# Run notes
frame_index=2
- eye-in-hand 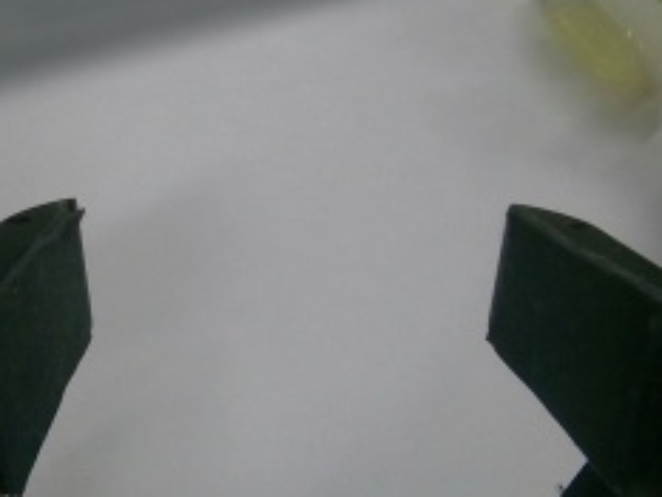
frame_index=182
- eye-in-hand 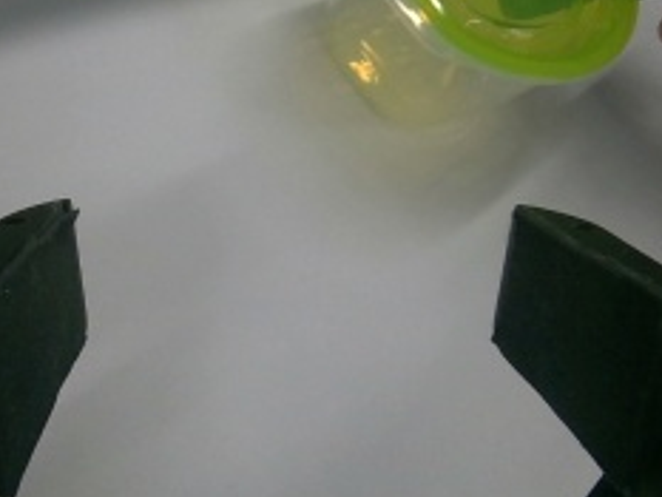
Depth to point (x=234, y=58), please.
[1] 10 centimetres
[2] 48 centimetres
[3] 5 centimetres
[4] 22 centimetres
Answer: 4
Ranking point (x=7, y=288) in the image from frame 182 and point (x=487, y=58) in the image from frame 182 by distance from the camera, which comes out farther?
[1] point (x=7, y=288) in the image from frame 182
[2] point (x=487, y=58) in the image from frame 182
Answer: 2
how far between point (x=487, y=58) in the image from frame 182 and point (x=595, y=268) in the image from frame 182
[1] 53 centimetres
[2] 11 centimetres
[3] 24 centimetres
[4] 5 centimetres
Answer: 2
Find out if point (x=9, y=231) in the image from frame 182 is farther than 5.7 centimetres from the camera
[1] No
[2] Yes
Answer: 2
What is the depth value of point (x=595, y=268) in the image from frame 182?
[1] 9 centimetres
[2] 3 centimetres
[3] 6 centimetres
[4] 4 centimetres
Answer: 1
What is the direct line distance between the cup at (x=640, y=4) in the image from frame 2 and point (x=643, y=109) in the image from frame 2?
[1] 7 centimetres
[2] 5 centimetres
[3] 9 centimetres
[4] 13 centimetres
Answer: 1
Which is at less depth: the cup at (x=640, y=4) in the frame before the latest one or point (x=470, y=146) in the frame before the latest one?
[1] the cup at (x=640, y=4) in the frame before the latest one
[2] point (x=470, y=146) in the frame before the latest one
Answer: 2
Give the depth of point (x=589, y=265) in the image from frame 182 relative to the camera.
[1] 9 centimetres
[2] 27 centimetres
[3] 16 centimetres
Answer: 1
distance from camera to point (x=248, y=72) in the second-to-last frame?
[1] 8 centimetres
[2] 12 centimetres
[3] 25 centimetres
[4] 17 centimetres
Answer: 3
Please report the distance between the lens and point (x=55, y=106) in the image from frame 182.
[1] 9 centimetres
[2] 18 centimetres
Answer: 2
